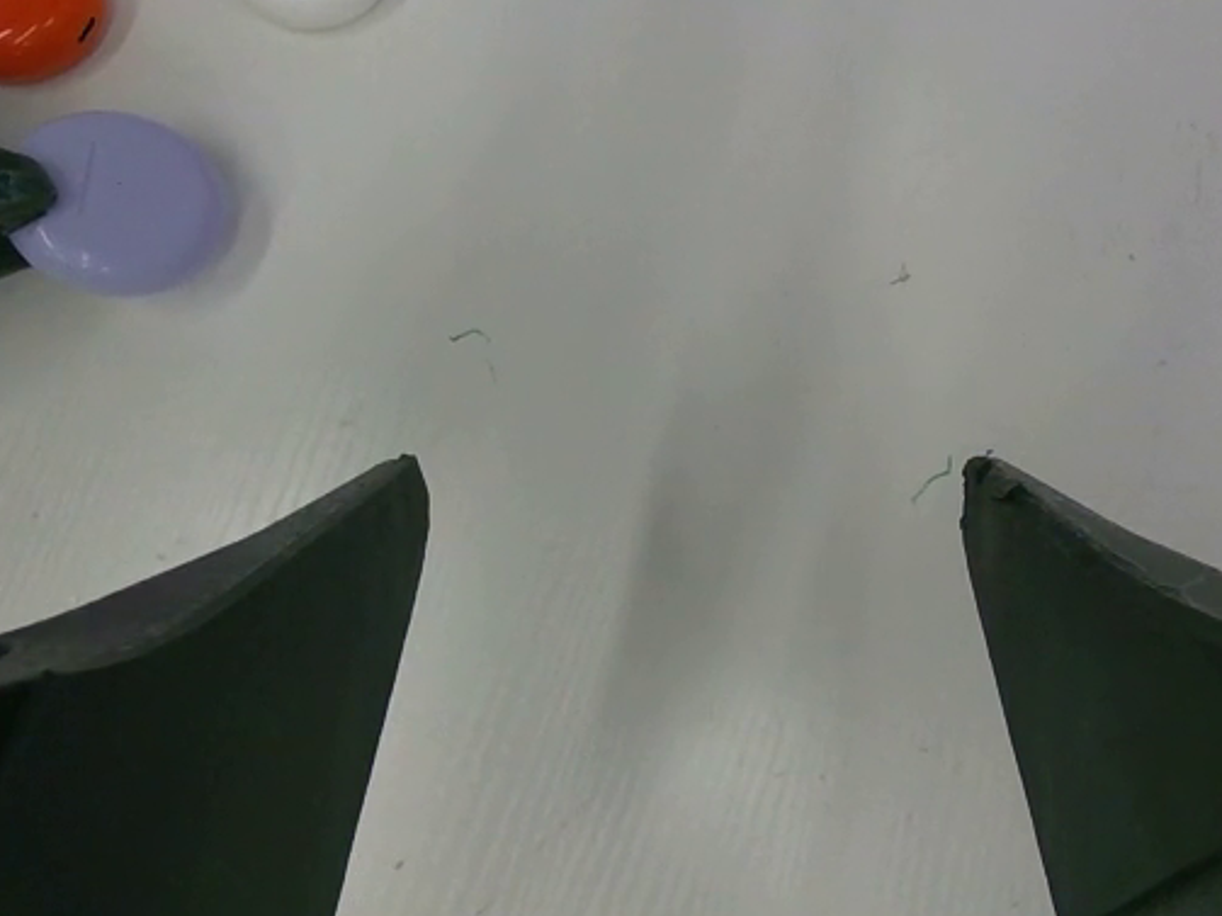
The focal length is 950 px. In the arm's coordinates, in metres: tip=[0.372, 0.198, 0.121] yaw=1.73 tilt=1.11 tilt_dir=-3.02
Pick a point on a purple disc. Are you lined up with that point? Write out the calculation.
Purple disc: pixel (129, 202)
Going straight down, the gripper lands at: (664, 520)
Gap right in the picture: about -0.135 m
Gap up in the picture: about 0.076 m
Picture right, in the arm's axes = (cos(yaw), sin(yaw)) = (cos(1.73), sin(1.73)) = (-0.159, 0.987)
Picture up, in the arm's axes = (-sin(yaw), cos(yaw)) = (-0.987, -0.159)
Move = gap right * picture right + gap up * picture up = -0.135 * (-0.159, 0.987) + 0.076 * (-0.987, -0.159) = (-0.054, -0.145) m
Target = tip + move = (0.372, 0.198) + (-0.054, -0.145) = (0.318, 0.053) m
Length of the move = sqrt((-0.054)^2 + (-0.145)^2) = 0.155 m
Lined up (within 0.02 m)? 0.155 >= 0.02, so no
